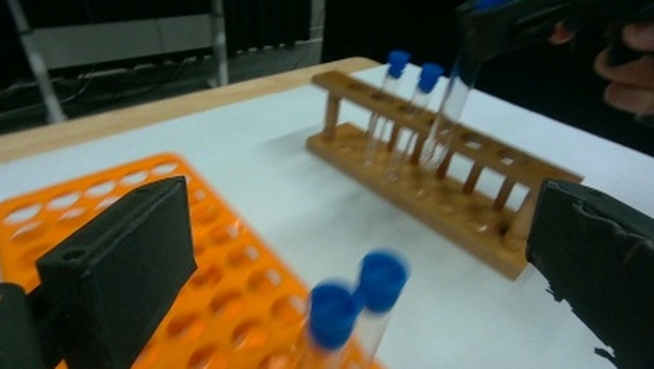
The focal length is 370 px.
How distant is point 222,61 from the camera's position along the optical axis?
6.019ft

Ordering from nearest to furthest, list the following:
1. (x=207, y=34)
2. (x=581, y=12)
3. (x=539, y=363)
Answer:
1. (x=581, y=12)
2. (x=539, y=363)
3. (x=207, y=34)

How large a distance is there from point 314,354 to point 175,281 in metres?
0.064

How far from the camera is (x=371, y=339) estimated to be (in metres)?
0.136

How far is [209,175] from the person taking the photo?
0.355 m

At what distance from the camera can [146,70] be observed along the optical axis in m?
2.094

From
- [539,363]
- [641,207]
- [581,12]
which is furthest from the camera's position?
[641,207]

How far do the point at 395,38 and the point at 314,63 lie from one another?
47.61 inches

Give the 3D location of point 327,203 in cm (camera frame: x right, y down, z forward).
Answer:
(0.1, 1.8, 33.9)

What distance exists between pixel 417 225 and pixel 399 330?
10.8cm

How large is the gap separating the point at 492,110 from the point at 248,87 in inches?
14.73

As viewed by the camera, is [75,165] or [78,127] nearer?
[75,165]

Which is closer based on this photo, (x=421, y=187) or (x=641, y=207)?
(x=421, y=187)

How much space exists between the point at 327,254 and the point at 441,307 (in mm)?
91

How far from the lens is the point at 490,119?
20.33 inches

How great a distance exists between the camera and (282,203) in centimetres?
33.3

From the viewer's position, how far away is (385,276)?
0.395 feet

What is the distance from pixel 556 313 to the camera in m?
0.265

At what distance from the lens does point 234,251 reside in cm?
22.1

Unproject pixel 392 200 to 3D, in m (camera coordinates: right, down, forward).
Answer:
(0.061, 0.015, 0.345)

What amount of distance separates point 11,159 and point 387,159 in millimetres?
388

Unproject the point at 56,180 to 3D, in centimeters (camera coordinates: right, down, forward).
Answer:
(-24.4, -0.4, 32.8)

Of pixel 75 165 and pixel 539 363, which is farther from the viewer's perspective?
pixel 75 165
